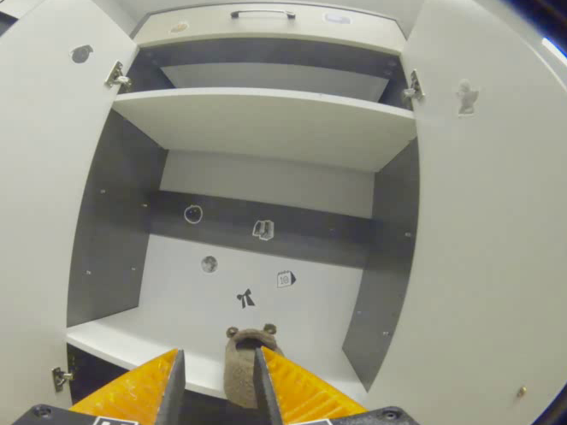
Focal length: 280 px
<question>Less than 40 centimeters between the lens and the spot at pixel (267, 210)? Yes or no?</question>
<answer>no</answer>
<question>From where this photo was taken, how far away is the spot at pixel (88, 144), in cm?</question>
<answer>33.2 centimeters</answer>
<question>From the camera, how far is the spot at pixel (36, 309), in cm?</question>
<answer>23.2 centimeters</answer>
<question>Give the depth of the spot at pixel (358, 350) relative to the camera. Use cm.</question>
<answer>43.0 centimeters</answer>
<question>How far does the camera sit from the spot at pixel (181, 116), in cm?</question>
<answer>43.6 centimeters</answer>
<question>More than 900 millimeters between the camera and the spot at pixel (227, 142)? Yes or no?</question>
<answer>no</answer>
